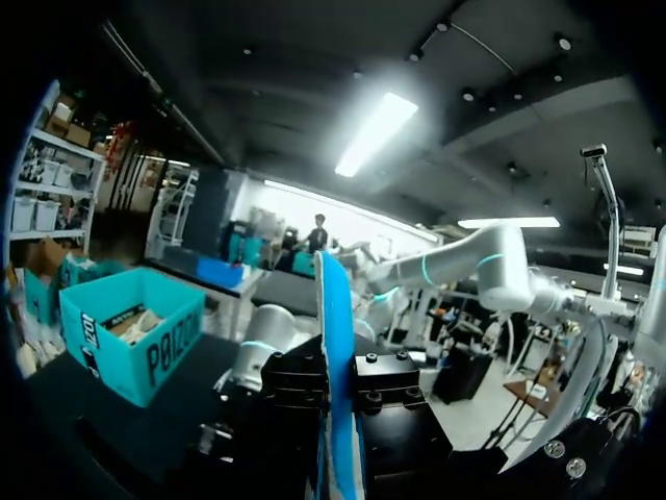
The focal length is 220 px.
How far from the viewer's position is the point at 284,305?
1349 millimetres

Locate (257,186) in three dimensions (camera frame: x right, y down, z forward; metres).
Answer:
(-1.776, -1.500, 4.391)

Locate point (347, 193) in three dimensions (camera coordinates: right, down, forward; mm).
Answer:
(158, -1300, 4437)

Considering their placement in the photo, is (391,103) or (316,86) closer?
(391,103)

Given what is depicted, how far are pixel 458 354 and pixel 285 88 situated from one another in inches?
137.66

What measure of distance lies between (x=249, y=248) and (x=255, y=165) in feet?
10.369

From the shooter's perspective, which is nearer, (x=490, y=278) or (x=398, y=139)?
(x=490, y=278)

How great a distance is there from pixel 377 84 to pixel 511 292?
7.552ft

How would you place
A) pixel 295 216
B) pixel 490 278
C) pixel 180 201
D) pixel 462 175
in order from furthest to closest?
pixel 295 216 → pixel 180 201 → pixel 462 175 → pixel 490 278

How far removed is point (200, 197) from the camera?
5.095ft

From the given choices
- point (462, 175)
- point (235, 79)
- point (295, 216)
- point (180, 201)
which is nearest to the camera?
point (235, 79)

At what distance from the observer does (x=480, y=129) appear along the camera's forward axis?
1.525 metres

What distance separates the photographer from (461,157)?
7.472 feet

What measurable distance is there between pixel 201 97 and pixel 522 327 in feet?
20.663

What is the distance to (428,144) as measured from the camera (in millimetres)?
2412

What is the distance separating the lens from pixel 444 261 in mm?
473

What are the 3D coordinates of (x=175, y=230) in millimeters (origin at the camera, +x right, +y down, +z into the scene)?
(-2901, -450, 3090)

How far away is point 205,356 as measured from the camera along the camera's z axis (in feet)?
1.683

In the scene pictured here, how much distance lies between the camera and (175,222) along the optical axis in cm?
312.1

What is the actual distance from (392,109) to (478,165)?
1592 mm

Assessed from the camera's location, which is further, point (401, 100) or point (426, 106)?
point (426, 106)

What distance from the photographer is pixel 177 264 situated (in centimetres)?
125.2

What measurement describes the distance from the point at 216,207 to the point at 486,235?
1.834 metres
